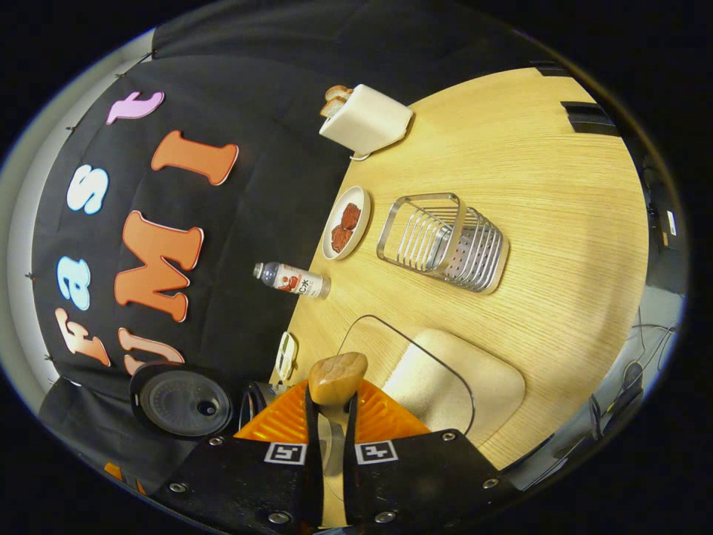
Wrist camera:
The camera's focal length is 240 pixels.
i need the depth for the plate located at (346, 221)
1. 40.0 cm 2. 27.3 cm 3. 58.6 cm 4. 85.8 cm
3.
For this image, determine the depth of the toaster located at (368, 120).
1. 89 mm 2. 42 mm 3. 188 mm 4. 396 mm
4.
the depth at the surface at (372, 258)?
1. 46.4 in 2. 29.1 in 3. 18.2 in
3.
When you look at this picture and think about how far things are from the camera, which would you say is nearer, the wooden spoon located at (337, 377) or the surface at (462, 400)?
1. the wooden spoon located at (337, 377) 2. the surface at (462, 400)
1.
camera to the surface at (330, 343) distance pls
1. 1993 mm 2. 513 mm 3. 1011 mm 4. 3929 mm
2.
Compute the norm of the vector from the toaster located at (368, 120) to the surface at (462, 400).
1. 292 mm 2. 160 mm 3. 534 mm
3.
